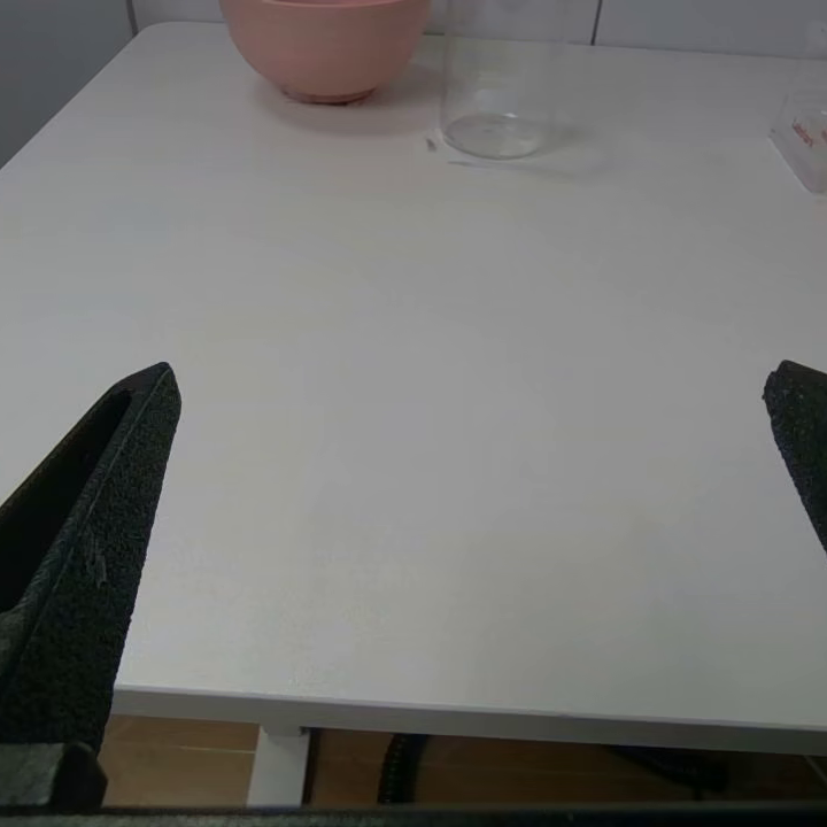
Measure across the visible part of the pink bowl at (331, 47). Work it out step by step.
Actual size ≈ 11.4 cm
Edges: (240, 52), (411, 52)
Size in the image = 411 − 240 = 171 px
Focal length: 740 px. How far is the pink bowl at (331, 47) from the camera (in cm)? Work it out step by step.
Depth = focal length × actual size / size in the image = 740 × 11.4 / 171 = 49.3 cm
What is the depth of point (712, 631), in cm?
23.9
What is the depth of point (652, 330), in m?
0.348
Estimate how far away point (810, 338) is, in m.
0.348
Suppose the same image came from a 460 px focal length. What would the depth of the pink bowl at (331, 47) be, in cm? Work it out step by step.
Depth = focal length × actual size / size in the image = 460 × 11.4 / 171 = 30.7 cm
